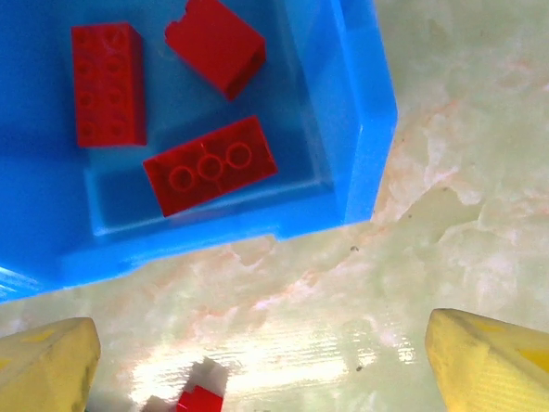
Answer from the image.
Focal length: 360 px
| claw tip to the red brick distance | 14.8 cm |
